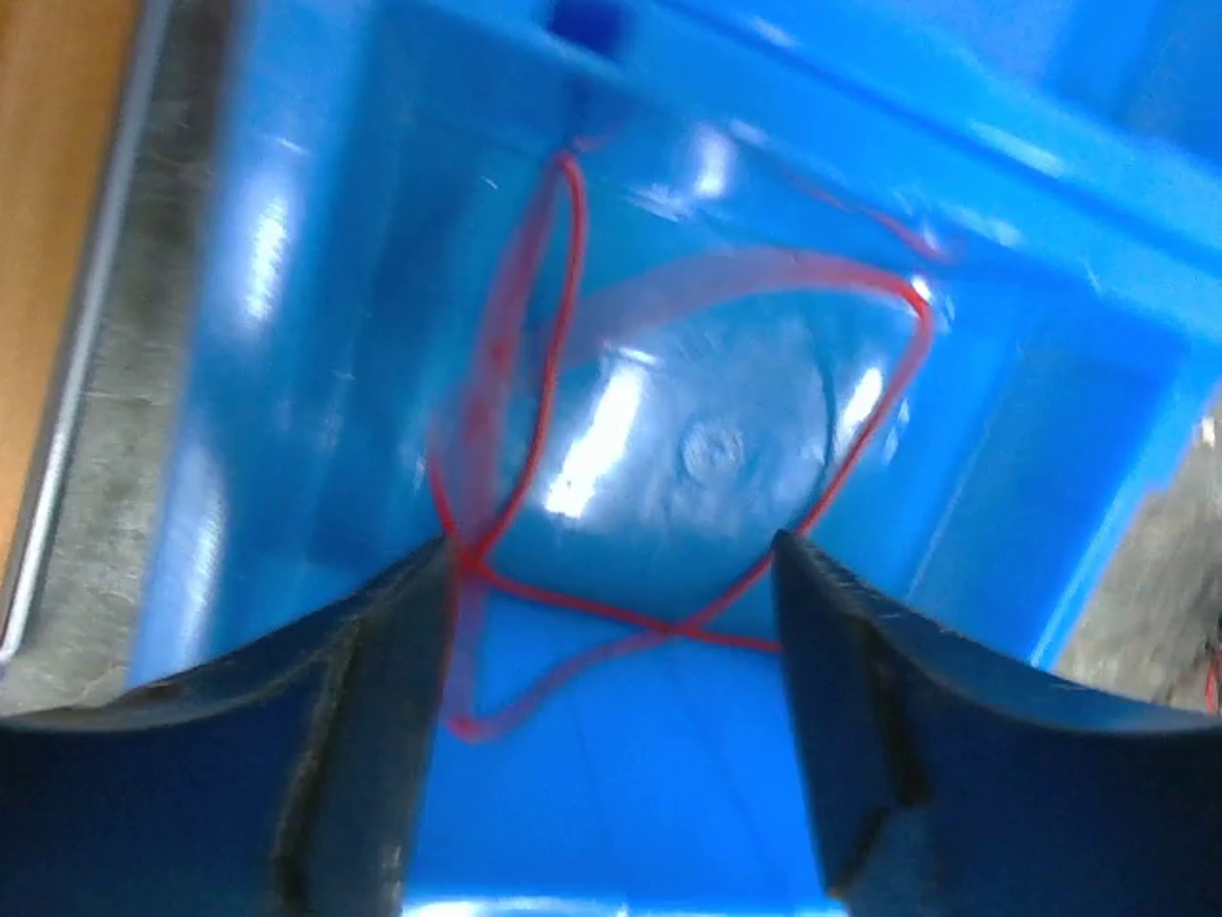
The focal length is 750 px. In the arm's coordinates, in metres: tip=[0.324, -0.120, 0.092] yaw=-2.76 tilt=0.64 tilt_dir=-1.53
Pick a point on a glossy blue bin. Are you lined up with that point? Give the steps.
Glossy blue bin: at (1041, 409)
Going straight down, the gripper lands at: (549, 457)
Gap right in the image: about 0.154 m
Gap up in the image: about 0.010 m
Image right, in the arm's axes = (cos(yaw), sin(yaw)) = (cos(-2.76), sin(-2.76)) = (-0.928, -0.372)
Image up, in the arm's axes = (-sin(yaw), cos(yaw)) = (0.372, -0.928)
Move = gap right * image right + gap up * image up = 0.154 * (-0.928, -0.372) + 0.010 * (0.372, -0.928) = (-0.139, -0.067) m
Goal = tip + move = (0.324, -0.120) + (-0.139, -0.067) = (0.185, -0.187) m
Distance to move = sqrt((-0.139)^2 + (-0.067)^2) = 0.154 m
Lined up (within 0.02 m)? 0.154 >= 0.02, so no
